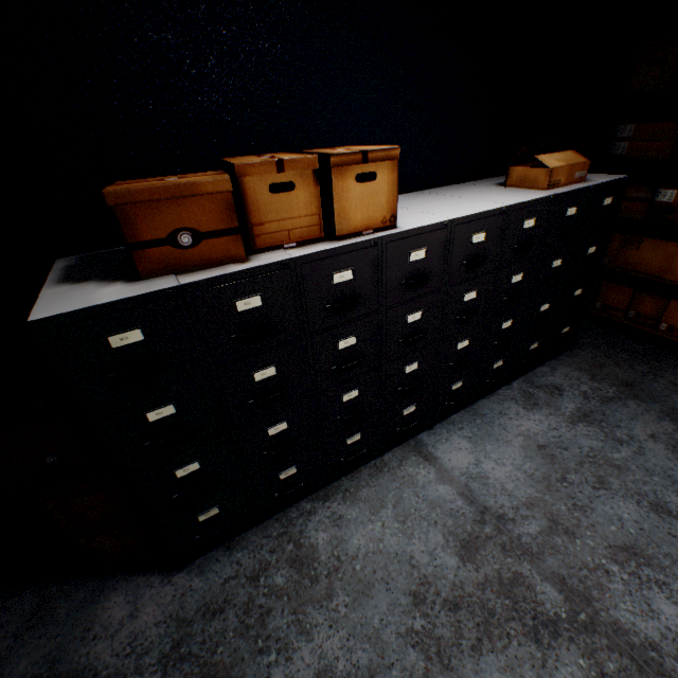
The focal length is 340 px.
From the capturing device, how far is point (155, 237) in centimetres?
108

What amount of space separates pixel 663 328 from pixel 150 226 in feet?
12.1

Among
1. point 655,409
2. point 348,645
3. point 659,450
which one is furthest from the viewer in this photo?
point 655,409

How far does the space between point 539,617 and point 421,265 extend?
5.04 ft

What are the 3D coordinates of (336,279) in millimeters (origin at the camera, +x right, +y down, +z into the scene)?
(-11, -240, 1360)

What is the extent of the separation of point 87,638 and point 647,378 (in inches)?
143

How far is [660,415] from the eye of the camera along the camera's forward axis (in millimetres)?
2201

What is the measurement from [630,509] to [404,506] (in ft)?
3.70

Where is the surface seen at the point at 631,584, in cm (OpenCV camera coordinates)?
(124, 104, 144)

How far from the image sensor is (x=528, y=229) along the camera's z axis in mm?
1867

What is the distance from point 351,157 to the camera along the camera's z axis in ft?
4.04

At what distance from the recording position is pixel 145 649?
53.6 inches

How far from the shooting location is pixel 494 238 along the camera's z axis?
175 cm

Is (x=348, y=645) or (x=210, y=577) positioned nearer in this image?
(x=348, y=645)

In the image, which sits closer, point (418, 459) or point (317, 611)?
point (317, 611)

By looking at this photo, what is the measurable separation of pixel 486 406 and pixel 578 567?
1.03 metres

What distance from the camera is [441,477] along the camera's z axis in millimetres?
1931

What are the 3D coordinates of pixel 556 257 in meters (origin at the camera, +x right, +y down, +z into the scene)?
(1.38, -0.51, 2.15)

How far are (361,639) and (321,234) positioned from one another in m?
1.62

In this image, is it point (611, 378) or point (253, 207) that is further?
point (611, 378)

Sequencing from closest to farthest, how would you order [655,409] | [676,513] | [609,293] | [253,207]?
[253,207]
[676,513]
[655,409]
[609,293]

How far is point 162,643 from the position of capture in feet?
4.51

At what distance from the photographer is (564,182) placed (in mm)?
1986
